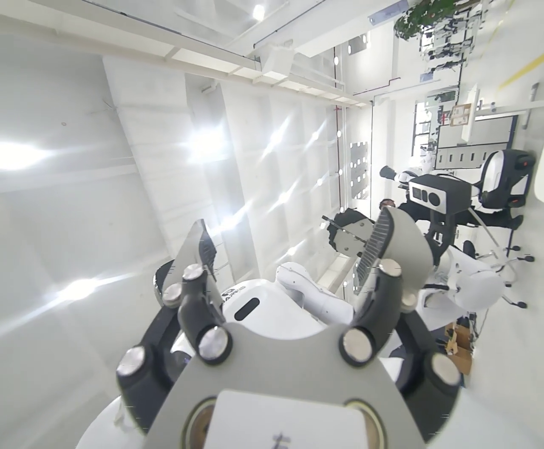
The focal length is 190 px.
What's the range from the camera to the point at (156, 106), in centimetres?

It's about 395.9 centimetres away.

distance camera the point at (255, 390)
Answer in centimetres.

The point at (255, 390) sits about 4.8 centimetres away.

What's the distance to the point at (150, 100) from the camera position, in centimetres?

387.3 centimetres.

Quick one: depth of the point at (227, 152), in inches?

Roughly 198.2 inches from the viewpoint.

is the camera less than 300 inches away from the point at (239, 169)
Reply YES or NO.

YES

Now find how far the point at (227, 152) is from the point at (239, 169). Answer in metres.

About 0.580 metres, straight-line.

